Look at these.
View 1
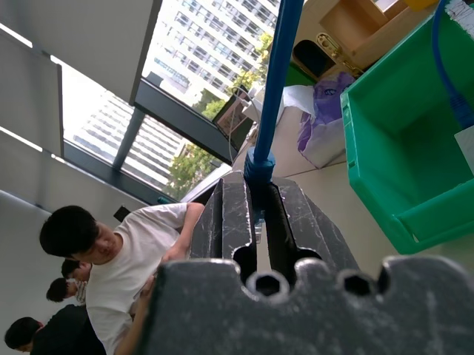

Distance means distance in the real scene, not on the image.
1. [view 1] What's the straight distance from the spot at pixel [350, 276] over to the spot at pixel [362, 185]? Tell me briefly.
They're about 16.1 centimeters apart.
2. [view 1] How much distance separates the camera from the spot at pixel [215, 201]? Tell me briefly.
Around 7.9 centimeters.
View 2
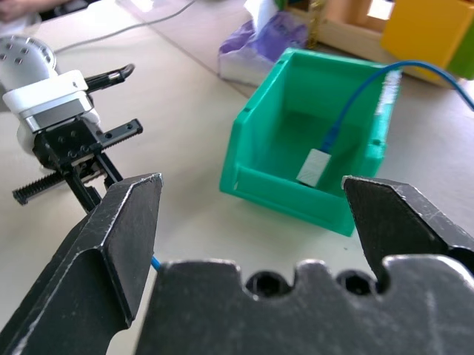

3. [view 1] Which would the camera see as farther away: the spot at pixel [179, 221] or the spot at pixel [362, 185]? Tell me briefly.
The spot at pixel [179, 221] is further.
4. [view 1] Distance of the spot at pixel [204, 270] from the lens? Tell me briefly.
5.7 centimeters or so.
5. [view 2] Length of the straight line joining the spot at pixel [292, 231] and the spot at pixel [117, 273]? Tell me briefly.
It comes to 20.8 centimeters.
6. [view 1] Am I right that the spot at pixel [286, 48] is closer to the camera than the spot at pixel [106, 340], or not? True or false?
true
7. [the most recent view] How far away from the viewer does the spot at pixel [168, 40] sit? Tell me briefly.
The spot at pixel [168, 40] sits about 54.0 centimeters away.
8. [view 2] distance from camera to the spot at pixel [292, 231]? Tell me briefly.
The depth is 25.5 centimeters.
